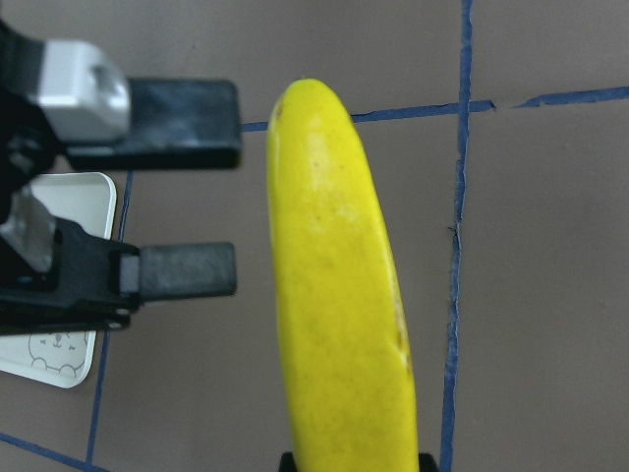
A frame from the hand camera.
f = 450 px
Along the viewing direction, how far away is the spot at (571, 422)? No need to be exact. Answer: 0.34 meters.
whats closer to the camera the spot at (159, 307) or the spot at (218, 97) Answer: The spot at (218, 97).
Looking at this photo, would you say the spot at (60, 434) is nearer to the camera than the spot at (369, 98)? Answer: No.
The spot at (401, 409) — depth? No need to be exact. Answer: 0.12 meters.
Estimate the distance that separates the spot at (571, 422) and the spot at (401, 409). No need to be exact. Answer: 0.29 meters.
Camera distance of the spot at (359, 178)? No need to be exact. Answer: 0.13 meters.
